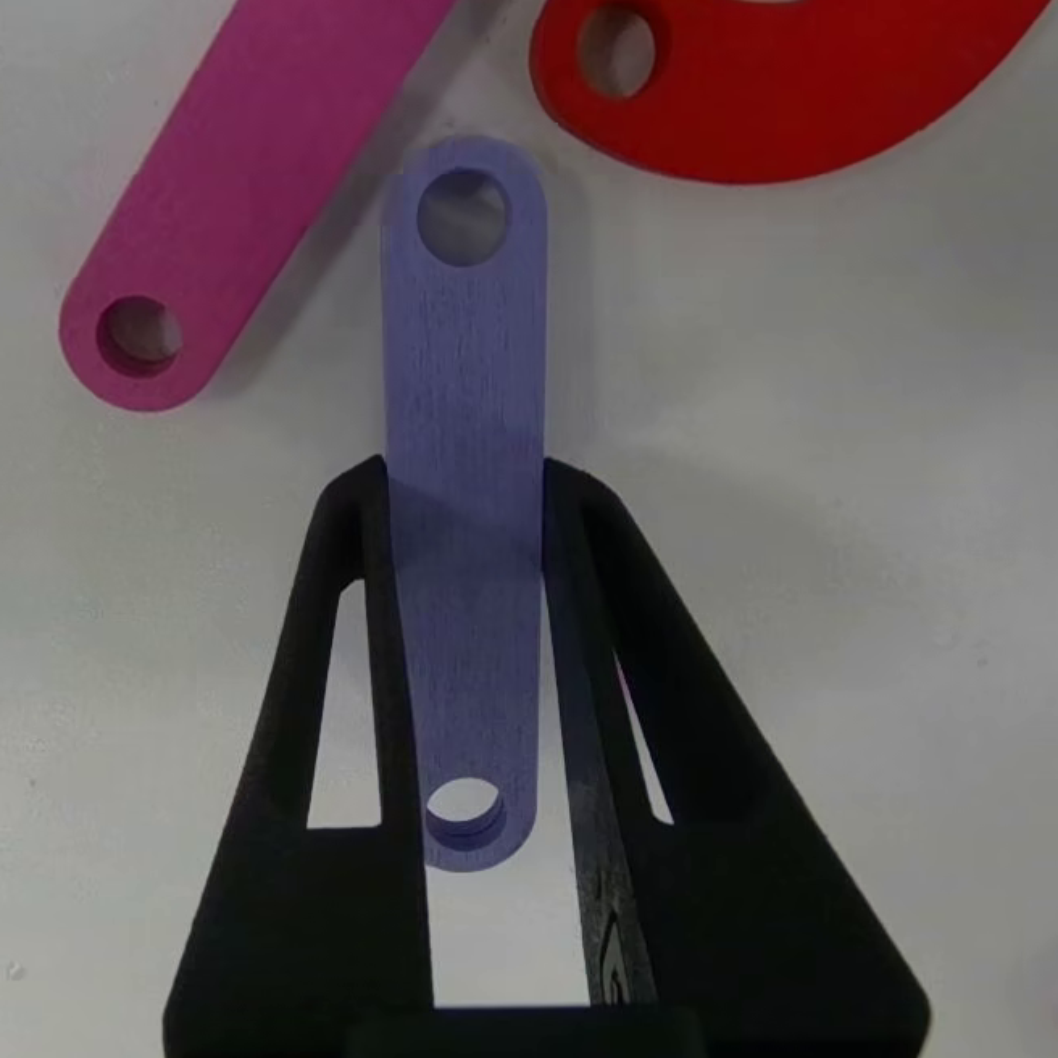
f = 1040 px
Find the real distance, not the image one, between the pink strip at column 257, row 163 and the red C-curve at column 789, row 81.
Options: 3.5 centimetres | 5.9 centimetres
5.9 centimetres
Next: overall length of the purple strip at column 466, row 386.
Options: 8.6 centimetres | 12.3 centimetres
8.6 centimetres
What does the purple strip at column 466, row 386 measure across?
1.7 centimetres
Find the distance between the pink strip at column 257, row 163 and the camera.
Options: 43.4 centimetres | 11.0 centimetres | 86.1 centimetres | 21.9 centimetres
11.0 centimetres
